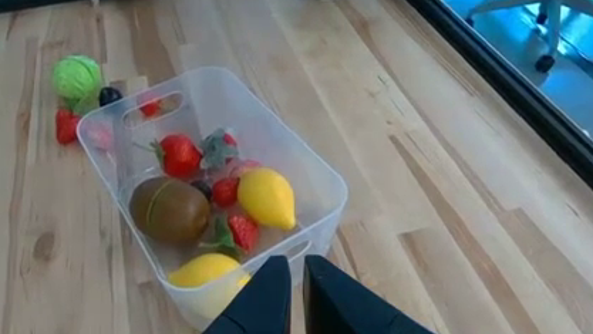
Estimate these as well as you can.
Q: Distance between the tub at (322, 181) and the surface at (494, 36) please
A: 211.1 centimeters.
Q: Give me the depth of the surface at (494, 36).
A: 217.9 centimeters.
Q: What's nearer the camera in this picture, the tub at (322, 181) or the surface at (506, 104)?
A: The tub at (322, 181).
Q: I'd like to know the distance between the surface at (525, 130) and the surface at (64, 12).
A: 60.8 centimeters.
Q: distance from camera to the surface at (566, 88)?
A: 191.9 centimeters.
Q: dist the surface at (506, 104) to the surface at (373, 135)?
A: 15.2 centimeters.
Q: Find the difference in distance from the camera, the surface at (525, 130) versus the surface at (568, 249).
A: 9.7 centimeters.
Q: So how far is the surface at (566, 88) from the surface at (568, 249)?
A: 178.1 centimeters.
